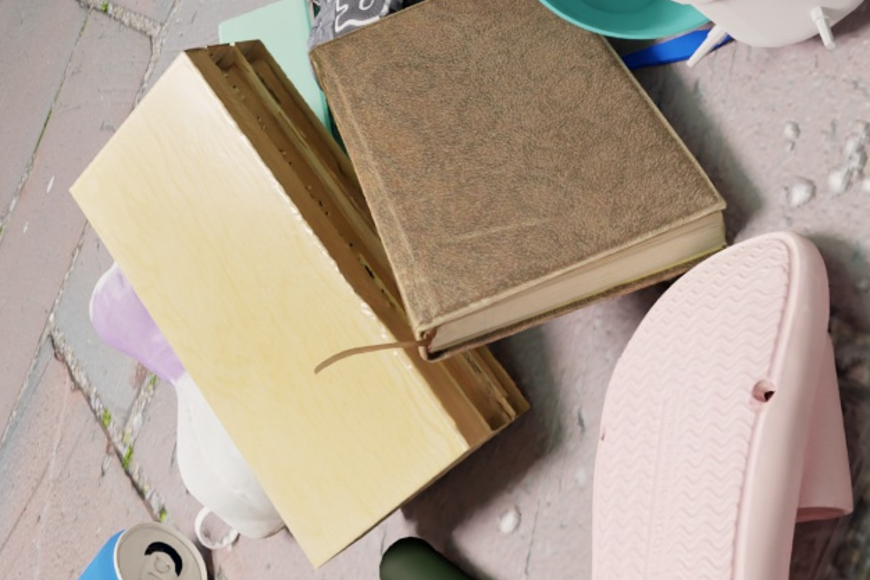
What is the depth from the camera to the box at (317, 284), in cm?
68.2
